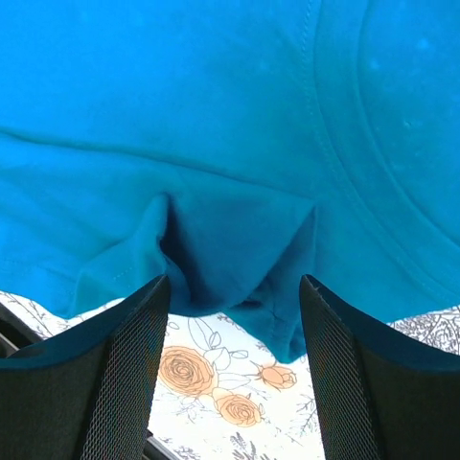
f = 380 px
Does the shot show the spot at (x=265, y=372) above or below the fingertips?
below

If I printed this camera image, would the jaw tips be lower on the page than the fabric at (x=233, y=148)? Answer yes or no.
yes

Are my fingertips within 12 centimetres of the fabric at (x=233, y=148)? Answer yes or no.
yes

